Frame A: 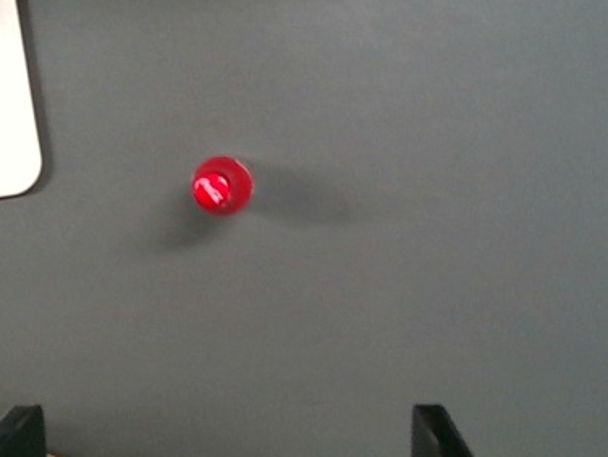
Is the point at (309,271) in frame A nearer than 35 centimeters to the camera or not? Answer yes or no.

No

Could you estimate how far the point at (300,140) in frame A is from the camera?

The camera sees the point at (300,140) in frame A at a depth of 63.4 centimeters.

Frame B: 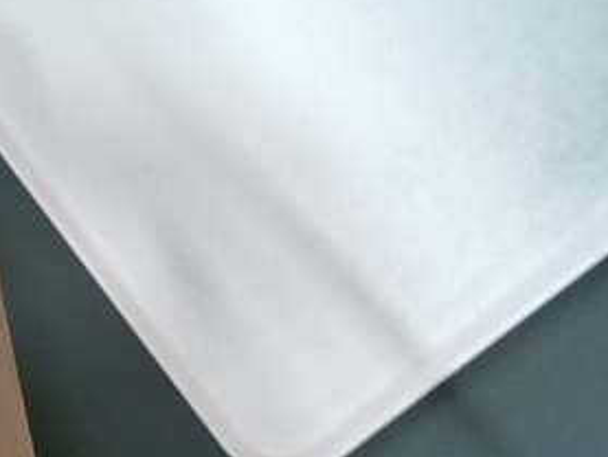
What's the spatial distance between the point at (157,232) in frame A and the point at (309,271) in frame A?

The point at (157,232) in frame A and the point at (309,271) in frame A are 16.2 centimeters apart.

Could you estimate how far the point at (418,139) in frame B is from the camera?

In camera coordinates, the point at (418,139) in frame B has a depth of 34.9 centimeters.

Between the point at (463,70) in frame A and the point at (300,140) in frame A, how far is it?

The point at (463,70) in frame A lies at a distance from the point at (300,140) in frame A of about 17.5 centimeters.

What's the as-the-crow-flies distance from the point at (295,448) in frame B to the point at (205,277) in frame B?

Going straight from the point at (295,448) in frame B to the point at (205,277) in frame B covers 8.3 centimeters.

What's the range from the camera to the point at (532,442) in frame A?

The point at (532,442) in frame A lies at roughly 66.5 centimeters from the camera.

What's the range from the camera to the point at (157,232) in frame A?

From the lens, the point at (157,232) in frame A is about 63.9 centimeters away.

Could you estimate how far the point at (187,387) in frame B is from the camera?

The distance from the camera to the point at (187,387) in frame B is 37.0 centimeters.

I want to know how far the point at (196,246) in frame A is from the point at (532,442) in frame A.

The 3D distance between the point at (196,246) in frame A and the point at (532,442) in frame A comes to 40.1 centimeters.

